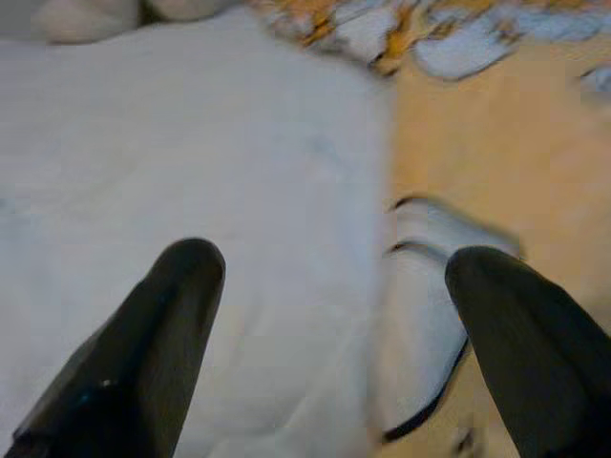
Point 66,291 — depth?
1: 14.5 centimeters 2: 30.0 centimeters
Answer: 2
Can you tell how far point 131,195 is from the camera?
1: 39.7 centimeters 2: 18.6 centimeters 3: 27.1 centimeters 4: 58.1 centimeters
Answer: 1
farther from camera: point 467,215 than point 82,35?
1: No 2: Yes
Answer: 1
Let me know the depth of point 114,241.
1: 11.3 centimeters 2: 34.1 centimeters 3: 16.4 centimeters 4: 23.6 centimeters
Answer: 2
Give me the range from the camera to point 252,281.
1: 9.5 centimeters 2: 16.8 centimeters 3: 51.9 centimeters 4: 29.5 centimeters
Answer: 4
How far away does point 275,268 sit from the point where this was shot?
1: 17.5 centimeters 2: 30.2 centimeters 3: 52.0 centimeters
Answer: 2
